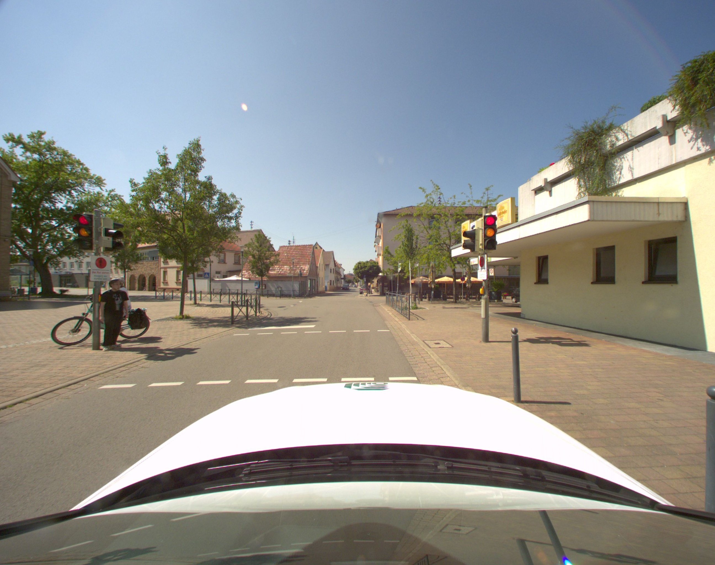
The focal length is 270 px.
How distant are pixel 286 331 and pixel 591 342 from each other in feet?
26.5

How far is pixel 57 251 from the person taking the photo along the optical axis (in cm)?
2728

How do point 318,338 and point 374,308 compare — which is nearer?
point 318,338

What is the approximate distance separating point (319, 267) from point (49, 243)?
30712mm

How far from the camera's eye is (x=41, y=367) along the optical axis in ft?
16.3

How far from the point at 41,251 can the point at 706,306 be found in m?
43.7

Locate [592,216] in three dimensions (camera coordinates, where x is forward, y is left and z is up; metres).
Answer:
(5.53, -4.75, 1.31)

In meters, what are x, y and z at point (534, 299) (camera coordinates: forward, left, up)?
(10.07, -6.46, -0.67)

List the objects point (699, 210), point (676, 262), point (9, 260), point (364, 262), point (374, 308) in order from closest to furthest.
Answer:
point (699, 210), point (676, 262), point (374, 308), point (9, 260), point (364, 262)

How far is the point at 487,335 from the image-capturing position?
23.1ft

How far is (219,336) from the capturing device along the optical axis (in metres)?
8.22

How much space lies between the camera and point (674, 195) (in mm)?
5768

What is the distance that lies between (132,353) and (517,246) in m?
11.8

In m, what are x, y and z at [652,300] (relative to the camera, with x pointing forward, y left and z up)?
(6.16, -6.68, -0.45)

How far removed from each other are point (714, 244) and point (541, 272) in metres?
4.83

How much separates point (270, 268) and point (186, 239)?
29.5 m

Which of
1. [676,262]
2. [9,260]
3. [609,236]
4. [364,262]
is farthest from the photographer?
[364,262]

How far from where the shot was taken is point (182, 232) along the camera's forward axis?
1178 centimetres

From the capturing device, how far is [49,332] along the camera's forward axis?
8525 mm

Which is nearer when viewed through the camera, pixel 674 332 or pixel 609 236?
pixel 674 332

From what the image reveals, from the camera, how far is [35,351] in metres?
6.11

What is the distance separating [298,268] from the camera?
39.0 m
